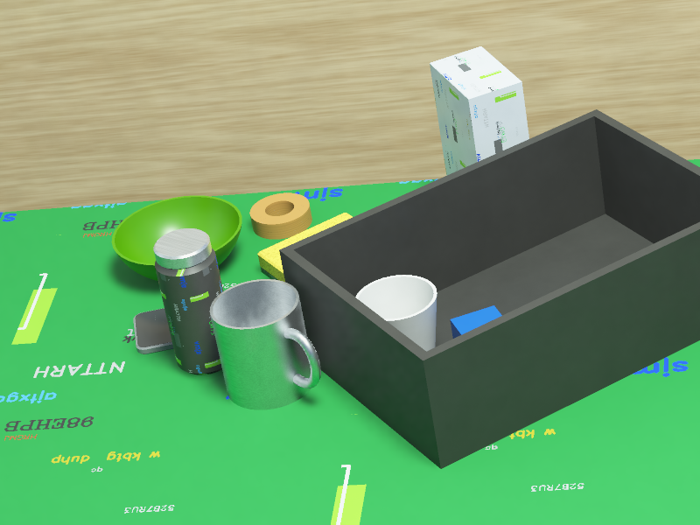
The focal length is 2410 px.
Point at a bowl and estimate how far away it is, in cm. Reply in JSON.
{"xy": [174, 216], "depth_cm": 260.6}
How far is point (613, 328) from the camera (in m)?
2.239
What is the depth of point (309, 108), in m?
3.008
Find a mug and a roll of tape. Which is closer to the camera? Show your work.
Mug: at (263, 345), depth ≈ 227.9 cm
Roll of tape: at (281, 216), depth ≈ 258.9 cm
Compare the depths: 227.9 < 258.9
Closer to the camera: mug
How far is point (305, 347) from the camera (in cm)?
226.7
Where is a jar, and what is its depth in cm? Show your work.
Location: (190, 297)
Edge pixels: (178, 229), (210, 373)
Size in pixels = √((210 - 178)² + (373 - 229)²) = 148 px
Actual size ≈ 14.6 cm
Depth = focal length × actual size / size in pixels = 2410 × 14.6 / 148 = 237.7 cm
